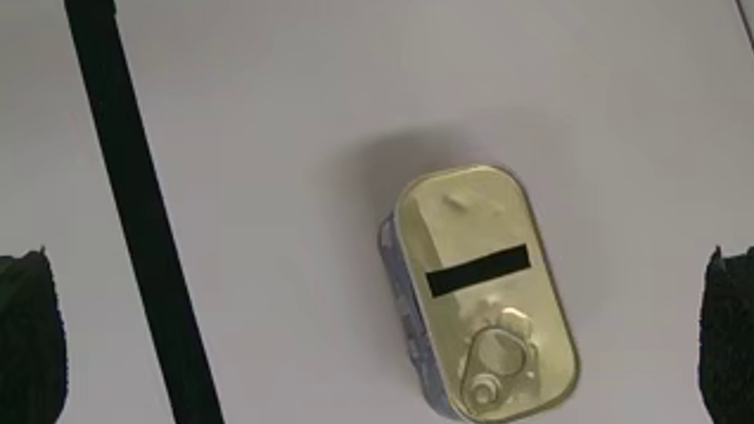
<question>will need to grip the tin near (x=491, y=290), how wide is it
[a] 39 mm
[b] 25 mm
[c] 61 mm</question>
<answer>[c]</answer>
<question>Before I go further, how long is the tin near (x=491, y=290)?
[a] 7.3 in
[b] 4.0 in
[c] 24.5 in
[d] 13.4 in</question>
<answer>[b]</answer>
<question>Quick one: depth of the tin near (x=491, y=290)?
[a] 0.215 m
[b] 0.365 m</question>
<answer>[b]</answer>
